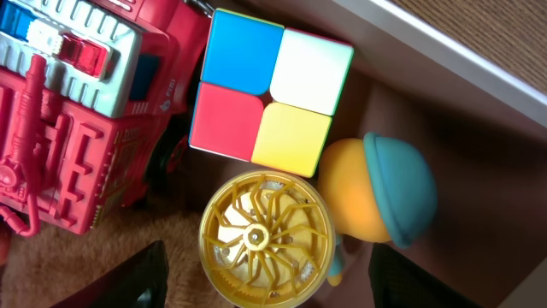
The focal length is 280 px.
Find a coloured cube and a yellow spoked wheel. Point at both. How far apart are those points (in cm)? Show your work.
Coloured cube: at (228, 110), depth ~ 10.0 cm
Yellow spoked wheel: at (267, 229), depth ~ 10.1 cm
Difference in the image plane ~ 4.5 cm
Depth difference = 10.1 - 10.0 = 0.1 cm
Distance = sqrt(difference in the image plane**2 + depth difference**2) = sqrt(4.5**2 + 0.1**2) = 4.5 cm
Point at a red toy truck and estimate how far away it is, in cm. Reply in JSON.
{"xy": [94, 135], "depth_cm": 8.7}
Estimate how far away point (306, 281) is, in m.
0.099
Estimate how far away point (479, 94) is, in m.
0.073
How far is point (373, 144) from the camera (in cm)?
11.8
